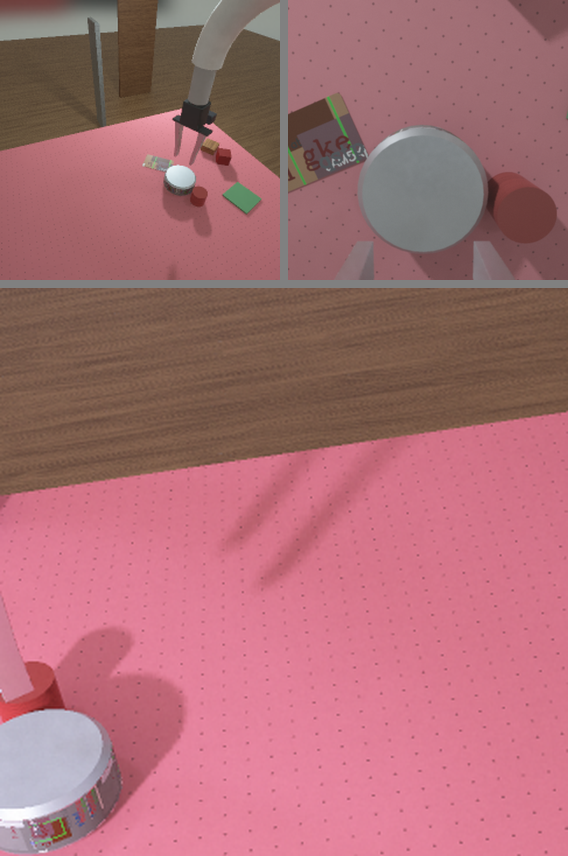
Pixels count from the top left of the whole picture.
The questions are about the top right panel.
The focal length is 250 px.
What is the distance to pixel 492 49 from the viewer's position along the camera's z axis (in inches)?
7.07

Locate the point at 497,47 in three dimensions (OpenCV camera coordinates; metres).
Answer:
(0.050, -0.067, 0.179)

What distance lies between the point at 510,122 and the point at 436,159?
0.071 meters

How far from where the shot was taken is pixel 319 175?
187 millimetres

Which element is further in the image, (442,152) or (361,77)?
(361,77)

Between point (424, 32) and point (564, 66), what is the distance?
10.4 cm

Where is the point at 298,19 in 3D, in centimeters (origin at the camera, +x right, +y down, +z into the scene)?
(-9.2, -8.6, 17.1)

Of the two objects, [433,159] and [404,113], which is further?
[404,113]

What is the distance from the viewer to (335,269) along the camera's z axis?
199mm

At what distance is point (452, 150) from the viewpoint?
0.501ft

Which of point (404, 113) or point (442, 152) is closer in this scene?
point (442, 152)

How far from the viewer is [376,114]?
0.183m

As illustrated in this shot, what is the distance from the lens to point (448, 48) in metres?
0.178

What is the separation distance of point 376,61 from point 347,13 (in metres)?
0.038

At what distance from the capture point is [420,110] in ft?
0.602

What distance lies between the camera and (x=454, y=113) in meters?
0.185

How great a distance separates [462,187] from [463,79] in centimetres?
7.8
